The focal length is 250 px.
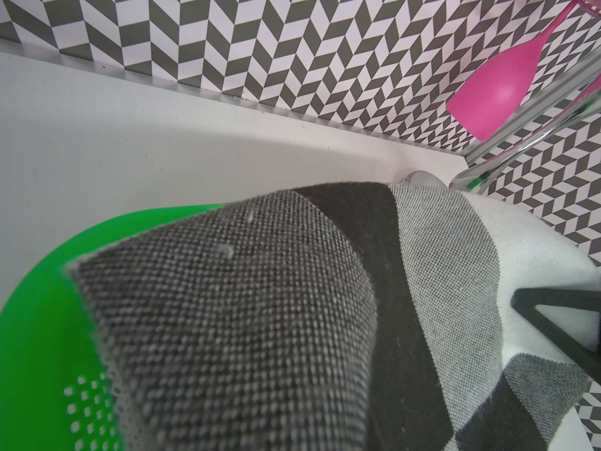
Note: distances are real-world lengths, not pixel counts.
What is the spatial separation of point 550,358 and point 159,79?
0.478 m

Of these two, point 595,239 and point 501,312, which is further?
point 595,239

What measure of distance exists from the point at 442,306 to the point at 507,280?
0.267ft

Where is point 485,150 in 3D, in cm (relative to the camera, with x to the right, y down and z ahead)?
(48.3, -18.3, 64.4)

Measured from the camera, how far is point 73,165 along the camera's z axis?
9.38 inches

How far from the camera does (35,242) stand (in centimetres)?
20.0

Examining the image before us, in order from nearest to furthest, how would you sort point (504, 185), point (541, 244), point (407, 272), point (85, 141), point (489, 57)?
point (407, 272)
point (541, 244)
point (85, 141)
point (489, 57)
point (504, 185)

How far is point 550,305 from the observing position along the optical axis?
0.613 feet

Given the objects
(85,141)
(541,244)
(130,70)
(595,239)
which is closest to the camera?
(541,244)

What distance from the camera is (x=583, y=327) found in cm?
18.3

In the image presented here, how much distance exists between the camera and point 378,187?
16.6 centimetres

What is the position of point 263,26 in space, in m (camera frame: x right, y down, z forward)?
(-0.041, -0.211, 0.294)

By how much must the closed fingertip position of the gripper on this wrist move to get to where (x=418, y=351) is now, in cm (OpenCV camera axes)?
(6.4, 1.5, 4.8)

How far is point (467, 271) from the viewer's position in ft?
0.593

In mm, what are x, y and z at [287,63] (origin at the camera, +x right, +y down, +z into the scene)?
(-16, -199, 339)

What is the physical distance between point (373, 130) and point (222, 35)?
32.0 cm

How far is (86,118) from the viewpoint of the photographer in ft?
0.873

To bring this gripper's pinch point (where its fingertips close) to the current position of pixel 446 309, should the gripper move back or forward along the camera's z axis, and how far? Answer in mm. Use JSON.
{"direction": "forward", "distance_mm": 75}

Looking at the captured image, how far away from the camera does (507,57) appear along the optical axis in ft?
1.121

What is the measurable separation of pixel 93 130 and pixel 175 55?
0.119 m

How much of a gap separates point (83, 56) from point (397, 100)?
0.438 metres

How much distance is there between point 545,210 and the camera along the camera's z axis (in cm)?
54.8

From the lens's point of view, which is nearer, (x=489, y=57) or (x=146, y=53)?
(x=146, y=53)

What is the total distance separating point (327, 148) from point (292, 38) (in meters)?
0.151

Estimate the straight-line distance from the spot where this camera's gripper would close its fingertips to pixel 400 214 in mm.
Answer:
124

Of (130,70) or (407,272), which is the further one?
(130,70)

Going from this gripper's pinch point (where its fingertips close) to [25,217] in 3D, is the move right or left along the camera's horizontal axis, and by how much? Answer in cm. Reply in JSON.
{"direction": "left", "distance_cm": 21.5}
